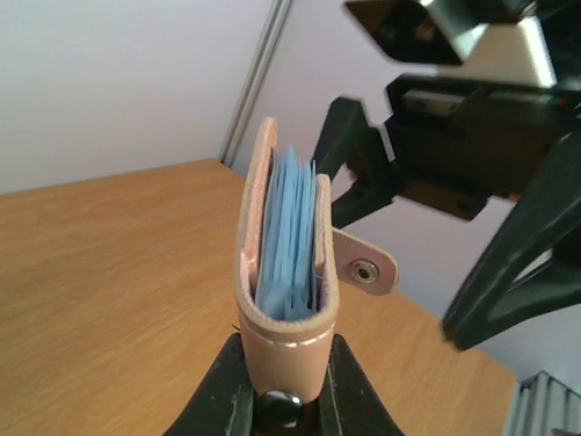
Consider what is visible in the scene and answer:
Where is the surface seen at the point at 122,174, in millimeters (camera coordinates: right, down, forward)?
(-294, -76, 786)

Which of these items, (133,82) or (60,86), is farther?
(133,82)

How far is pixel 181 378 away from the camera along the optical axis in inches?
19.45

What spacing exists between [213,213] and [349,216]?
58.1 cm

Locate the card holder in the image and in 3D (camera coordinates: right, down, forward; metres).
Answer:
[283,324], at (-0.001, 0.015, 0.064)

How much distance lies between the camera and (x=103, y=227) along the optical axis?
652mm

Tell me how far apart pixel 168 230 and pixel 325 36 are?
45.7 cm

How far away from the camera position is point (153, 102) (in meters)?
0.756

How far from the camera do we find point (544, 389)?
73.3 cm

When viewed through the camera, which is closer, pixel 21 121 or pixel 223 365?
pixel 223 365

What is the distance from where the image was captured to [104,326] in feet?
1.677

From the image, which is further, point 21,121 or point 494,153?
point 21,121

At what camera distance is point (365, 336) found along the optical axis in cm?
67.5

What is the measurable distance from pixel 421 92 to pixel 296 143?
705mm

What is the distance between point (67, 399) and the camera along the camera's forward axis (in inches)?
16.82

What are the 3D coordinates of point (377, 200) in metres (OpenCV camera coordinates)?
(0.047, -0.010, 0.248)

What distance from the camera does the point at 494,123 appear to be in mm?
179
